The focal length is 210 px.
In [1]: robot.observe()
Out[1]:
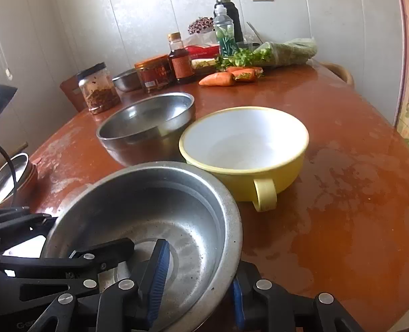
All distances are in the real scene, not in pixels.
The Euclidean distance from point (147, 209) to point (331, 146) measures 219 millimetres.
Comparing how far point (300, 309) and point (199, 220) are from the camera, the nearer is point (300, 309).
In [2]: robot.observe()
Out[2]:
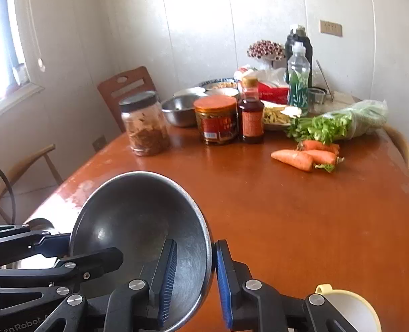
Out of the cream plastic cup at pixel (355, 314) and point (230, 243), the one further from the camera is point (230, 243).
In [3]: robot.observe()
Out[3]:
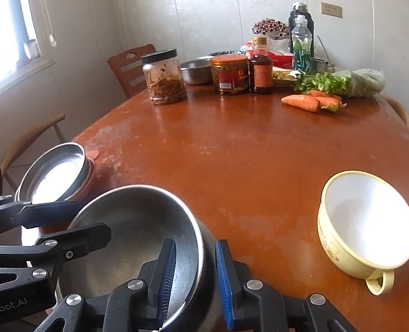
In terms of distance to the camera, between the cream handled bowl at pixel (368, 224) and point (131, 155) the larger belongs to point (131, 155).
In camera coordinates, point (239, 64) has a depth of 464 millimetres.
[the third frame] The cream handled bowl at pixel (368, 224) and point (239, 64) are 441 millimetres apart.
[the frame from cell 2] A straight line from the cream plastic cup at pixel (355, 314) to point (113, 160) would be 569 millimetres long.
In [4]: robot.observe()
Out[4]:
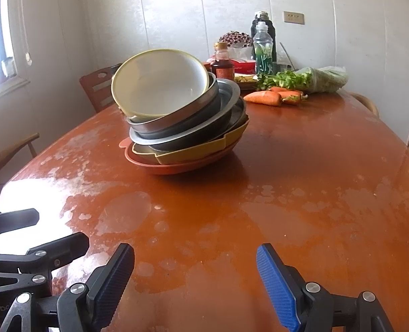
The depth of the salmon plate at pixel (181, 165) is 214 millimetres.
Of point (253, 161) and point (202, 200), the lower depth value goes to point (202, 200).
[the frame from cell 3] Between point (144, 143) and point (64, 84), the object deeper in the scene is point (64, 84).
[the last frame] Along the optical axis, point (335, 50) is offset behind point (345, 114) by 521 millimetres.
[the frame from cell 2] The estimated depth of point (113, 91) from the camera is 1077 millimetres.
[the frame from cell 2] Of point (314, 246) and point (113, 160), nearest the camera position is point (314, 246).
